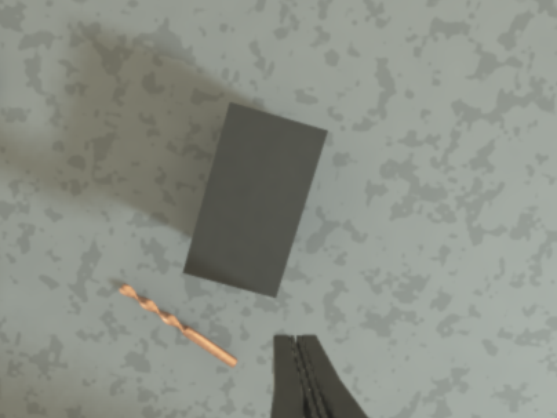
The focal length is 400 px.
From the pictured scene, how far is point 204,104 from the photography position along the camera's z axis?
0.189 meters

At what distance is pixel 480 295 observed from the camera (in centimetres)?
22.1

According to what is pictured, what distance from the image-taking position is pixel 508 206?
0.214 meters

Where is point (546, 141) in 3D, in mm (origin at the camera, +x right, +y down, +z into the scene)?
(131, -34, 210)

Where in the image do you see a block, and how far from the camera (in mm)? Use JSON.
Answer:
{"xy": [254, 200], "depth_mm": 150}

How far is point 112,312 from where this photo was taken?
0.203 meters

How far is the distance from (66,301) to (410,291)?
0.178 meters

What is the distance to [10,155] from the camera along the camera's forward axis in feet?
0.602

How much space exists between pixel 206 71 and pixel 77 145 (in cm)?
7.2

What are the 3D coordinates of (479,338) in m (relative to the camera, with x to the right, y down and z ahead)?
(0.105, 0.068, 0.225)

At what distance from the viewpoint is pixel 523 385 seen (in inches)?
9.15

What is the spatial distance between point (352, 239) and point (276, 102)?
7.9 centimetres

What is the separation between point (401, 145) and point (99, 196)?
0.152 m

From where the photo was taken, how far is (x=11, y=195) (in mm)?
187

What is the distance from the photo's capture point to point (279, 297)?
210mm
